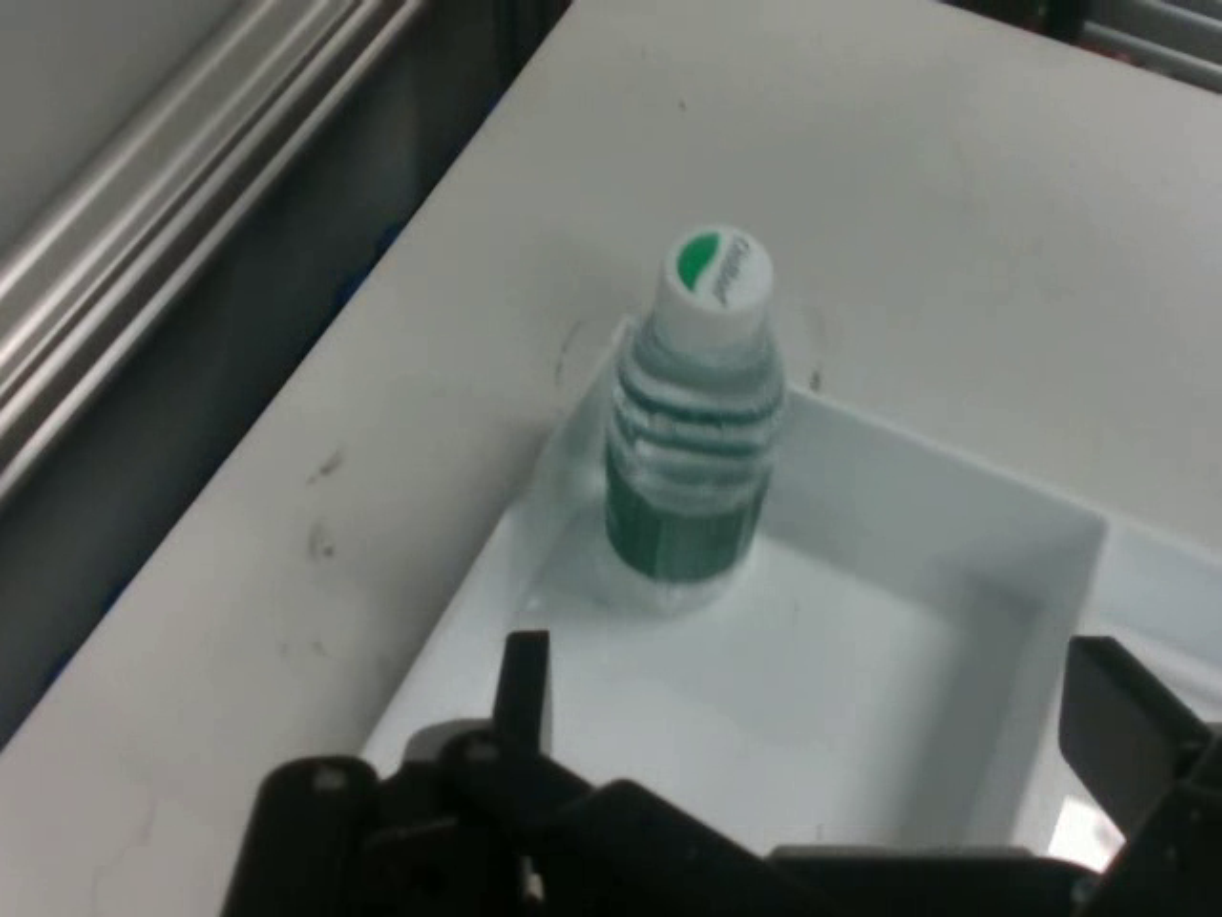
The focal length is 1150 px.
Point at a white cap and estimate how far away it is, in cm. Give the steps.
Location: (715, 285)
Edges: (713, 226), (713, 350)
Span in the image = 350 - 226 = 124 px
Real span: about 3.8 cm
Distance = focal length * real span / span in the image = 1150 * 3.8 / 124 = 35.2 cm
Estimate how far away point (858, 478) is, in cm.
46.4
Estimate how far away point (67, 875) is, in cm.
41.7
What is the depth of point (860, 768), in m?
0.438
